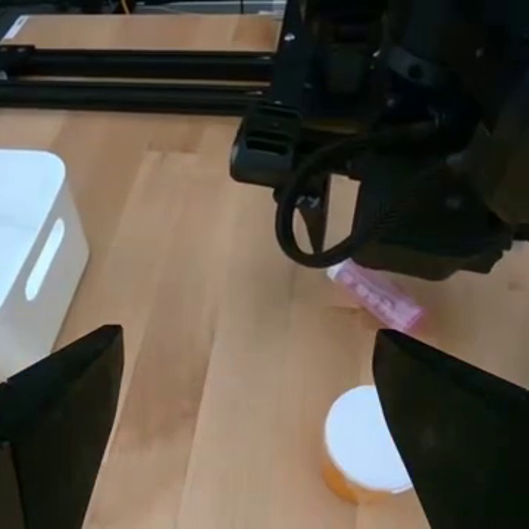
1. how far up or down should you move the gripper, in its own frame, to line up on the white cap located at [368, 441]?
86 mm down in the tool frame.
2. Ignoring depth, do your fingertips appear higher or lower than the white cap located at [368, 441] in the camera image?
In the camera image, the fingertips appear higher than the white cap located at [368, 441].
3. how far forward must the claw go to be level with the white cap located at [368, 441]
The white cap located at [368, 441]: 72 mm.
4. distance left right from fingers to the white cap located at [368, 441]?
60 mm right or so.
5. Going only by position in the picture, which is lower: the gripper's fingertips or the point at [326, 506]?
In the picture, the point at [326, 506] appears lower than the gripper's fingertips.
